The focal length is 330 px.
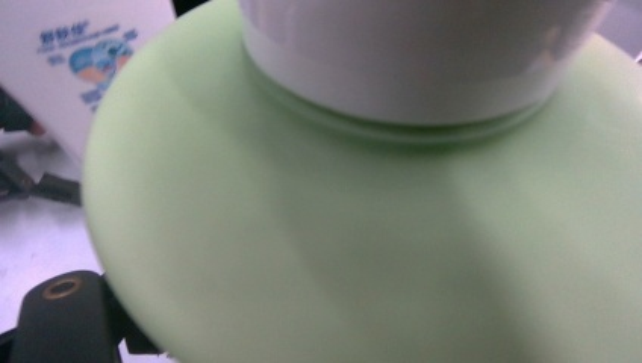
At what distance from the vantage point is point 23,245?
264 millimetres

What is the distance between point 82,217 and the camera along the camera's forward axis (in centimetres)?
27.9

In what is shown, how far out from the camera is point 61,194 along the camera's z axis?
0.260 metres

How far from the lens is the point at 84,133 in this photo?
197mm

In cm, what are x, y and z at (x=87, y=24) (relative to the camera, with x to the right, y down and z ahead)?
(-11.6, -7.8, 16.2)

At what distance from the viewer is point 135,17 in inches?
6.61

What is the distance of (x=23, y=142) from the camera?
326mm

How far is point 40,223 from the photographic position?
0.276m

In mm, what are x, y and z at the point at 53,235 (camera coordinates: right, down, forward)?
(-220, 45, 269)

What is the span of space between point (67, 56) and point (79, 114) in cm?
3.4

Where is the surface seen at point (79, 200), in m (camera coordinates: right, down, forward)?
(-0.198, 0.016, 0.269)

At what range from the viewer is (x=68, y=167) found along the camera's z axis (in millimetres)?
310

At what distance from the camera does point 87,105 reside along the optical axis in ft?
0.612
